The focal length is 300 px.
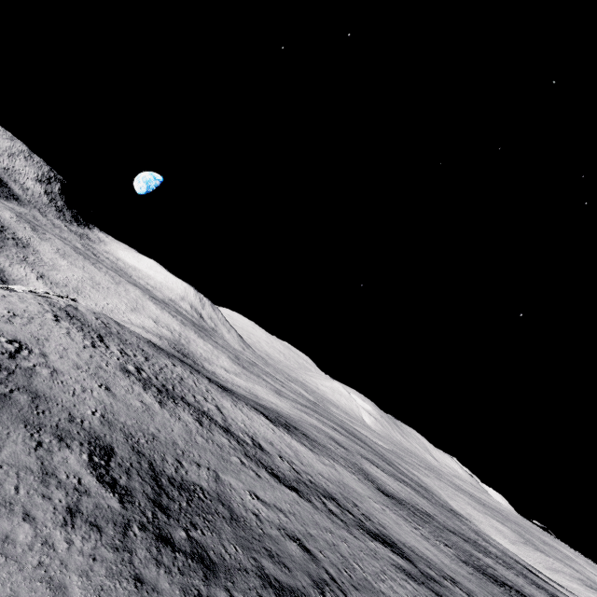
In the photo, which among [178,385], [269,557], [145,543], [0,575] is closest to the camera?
[0,575]

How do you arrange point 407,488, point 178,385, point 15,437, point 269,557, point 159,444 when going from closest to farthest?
point 15,437, point 269,557, point 159,444, point 178,385, point 407,488

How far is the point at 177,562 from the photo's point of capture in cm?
1012

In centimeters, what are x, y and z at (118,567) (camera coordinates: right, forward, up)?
(-523, 869, -783)

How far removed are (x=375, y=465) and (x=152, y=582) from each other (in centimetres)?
6791

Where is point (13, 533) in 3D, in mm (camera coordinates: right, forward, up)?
(-7667, 8031, -6312)

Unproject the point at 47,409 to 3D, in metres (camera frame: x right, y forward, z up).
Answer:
(-12.32, 14.62, -5.46)

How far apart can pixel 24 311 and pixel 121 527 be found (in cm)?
2411

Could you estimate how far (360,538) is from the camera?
21500 millimetres

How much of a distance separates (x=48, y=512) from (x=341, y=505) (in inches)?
956

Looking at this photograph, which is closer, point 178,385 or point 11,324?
point 11,324

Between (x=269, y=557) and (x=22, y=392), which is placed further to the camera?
(x=22, y=392)

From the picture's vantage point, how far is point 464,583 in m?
24.7

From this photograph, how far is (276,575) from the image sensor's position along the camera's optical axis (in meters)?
12.2

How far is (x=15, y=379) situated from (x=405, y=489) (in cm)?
6595

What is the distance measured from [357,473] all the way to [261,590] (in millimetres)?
39610

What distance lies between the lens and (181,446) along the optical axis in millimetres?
19312

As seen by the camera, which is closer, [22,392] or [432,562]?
[22,392]

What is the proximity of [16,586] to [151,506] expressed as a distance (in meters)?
5.60

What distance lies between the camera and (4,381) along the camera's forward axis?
14734 mm

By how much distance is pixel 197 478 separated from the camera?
1661 cm

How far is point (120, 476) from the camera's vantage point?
1291 cm

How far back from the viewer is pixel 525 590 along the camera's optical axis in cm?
3512
